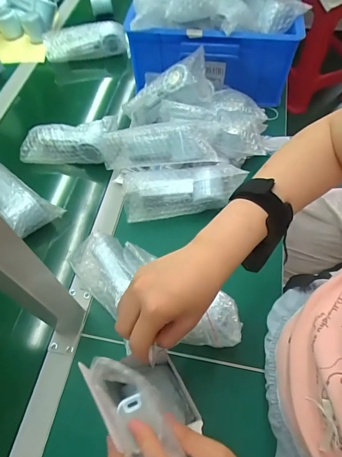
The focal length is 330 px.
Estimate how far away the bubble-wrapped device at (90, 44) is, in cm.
79.9
